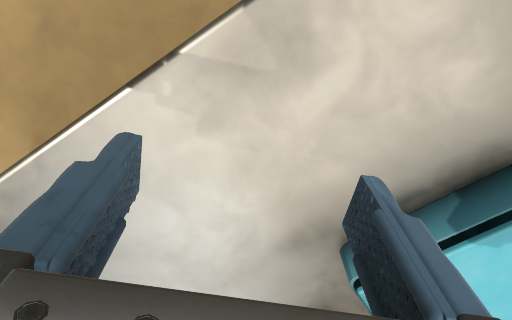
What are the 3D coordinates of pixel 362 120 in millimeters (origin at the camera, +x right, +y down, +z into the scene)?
(94, -35, 301)

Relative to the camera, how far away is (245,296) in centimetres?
39.5

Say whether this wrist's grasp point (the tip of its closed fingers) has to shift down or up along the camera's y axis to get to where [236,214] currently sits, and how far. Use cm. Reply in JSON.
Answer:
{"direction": "down", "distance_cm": 4.5}

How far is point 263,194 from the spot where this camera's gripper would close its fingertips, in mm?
183

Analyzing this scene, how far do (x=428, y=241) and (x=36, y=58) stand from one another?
121.5 cm

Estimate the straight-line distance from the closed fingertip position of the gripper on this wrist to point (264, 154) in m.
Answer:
0.164

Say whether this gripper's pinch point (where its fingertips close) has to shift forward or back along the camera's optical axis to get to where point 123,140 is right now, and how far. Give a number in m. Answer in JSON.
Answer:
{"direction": "back", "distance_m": 0.021}

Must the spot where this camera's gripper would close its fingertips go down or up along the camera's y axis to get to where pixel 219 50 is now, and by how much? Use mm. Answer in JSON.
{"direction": "up", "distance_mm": 98}

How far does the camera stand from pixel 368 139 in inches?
12.18

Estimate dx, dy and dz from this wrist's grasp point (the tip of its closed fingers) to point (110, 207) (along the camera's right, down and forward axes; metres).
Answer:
(-0.045, 0.006, -0.041)

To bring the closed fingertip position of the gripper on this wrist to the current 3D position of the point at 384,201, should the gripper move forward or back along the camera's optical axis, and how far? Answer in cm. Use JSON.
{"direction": "back", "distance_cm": 2.0}

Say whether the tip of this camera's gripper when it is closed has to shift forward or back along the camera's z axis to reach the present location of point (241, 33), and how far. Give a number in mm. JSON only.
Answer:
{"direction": "forward", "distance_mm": 116}

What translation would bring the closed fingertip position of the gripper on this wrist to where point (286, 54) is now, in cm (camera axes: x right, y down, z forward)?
(2.8, -9.5, 12.3)

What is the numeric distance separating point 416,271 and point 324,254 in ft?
0.915

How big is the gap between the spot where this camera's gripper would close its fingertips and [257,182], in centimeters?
17.6

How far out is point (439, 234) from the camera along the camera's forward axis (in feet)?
0.989

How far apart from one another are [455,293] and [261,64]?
8.85 inches

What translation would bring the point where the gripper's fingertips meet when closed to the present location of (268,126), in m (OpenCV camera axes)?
(0.014, -0.040, 0.150)

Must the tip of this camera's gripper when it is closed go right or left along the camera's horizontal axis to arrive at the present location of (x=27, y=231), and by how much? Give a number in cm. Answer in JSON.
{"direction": "left", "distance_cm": 5.1}

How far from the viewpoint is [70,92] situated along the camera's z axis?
3.544ft
